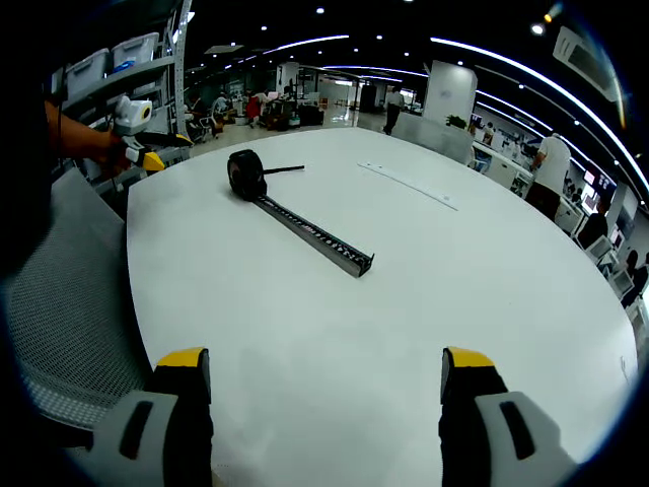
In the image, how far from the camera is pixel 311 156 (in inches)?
22.97

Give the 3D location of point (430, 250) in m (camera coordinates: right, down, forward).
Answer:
(0.161, -0.001, 0.306)

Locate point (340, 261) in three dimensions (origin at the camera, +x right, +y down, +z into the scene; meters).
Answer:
(0.017, 0.013, 0.265)

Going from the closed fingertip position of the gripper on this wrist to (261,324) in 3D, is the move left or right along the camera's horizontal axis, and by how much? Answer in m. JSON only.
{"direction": "left", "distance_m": 0.069}

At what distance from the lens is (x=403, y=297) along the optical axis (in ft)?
0.774

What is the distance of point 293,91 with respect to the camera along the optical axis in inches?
179.42

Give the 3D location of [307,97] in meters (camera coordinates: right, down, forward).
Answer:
(-0.504, -4.073, 4.661)

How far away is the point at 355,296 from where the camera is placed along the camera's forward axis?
0.234 metres

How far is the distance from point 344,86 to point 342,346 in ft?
21.574

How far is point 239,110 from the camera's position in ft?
14.762

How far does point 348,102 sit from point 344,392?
6.625m

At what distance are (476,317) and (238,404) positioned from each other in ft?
0.920

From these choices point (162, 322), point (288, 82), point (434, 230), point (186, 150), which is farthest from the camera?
point (288, 82)

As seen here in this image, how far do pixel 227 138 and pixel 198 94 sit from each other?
254.7cm

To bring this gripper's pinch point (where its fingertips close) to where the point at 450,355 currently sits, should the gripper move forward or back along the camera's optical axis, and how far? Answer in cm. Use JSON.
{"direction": "back", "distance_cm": 3.4}

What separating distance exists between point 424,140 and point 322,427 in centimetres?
120.0

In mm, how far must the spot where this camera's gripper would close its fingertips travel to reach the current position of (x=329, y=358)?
65

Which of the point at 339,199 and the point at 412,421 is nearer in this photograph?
the point at 412,421

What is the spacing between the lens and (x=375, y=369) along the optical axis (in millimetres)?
172

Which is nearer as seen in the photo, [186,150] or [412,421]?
[412,421]

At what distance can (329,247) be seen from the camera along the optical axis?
0.899ft

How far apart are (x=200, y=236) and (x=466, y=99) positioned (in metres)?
6.172

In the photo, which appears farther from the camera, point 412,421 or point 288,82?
point 288,82

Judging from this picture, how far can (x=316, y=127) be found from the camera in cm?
432.5

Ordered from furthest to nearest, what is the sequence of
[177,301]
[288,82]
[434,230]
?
[288,82] > [434,230] > [177,301]

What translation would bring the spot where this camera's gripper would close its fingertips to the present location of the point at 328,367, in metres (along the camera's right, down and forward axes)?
(-0.003, 0.043, 0.046)

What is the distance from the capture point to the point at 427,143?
3.058 ft
